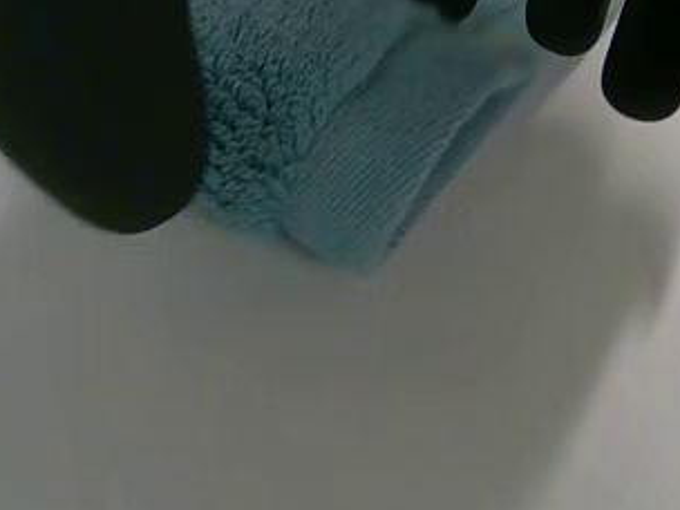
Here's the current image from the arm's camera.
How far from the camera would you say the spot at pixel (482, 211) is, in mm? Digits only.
166
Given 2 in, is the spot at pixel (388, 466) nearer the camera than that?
no
